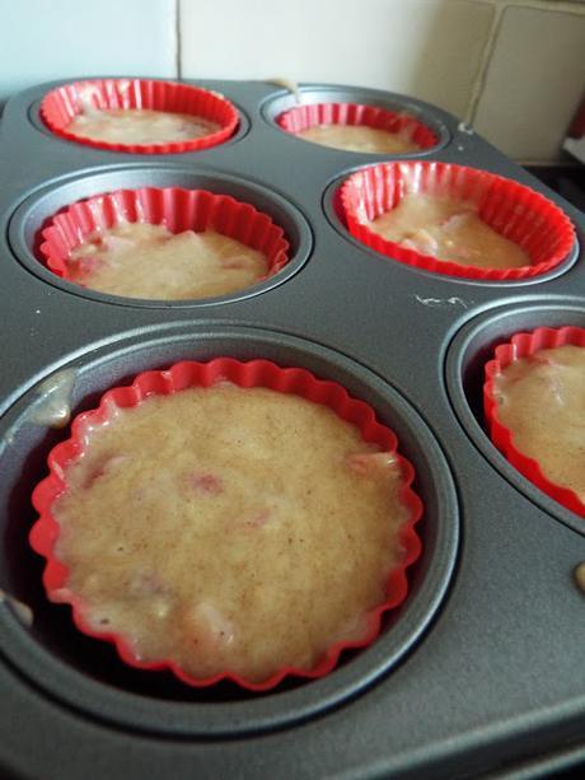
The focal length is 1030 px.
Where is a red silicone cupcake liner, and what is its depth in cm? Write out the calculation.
Pixel: (244, 381)
Edge pixels: (34, 503), (412, 480)
Span in the image = sqrt((412 - 34)^2 + (503 - 480)^2) = 379 px
True span: about 7.5 cm
Depth = focal length * true span / span in the image = 1030 * 7.5 / 379 = 20.4 cm
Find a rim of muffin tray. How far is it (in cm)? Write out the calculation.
Pixel: (155, 178)
Edge pixels: (10, 219), (310, 229)
Span in the image = sqrt((310 - 10)^2 + (229 - 219)^2) = 300 px
True span: about 7.3 cm
Depth = focal length * true span / span in the image = 1030 * 7.3 / 300 = 25.1 cm
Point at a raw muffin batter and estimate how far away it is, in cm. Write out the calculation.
Pixel: (230, 528)
Edge pixels: (55, 518), (396, 536)
Span in the image = sqrt((396 - 55)^2 + (536 - 518)^2) = 341 px
True span: about 6.2 cm
Depth = focal length * true span / span in the image = 1030 * 6.2 / 341 = 18.7 cm
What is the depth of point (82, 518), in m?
0.187
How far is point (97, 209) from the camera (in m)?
0.257
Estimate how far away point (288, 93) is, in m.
0.315
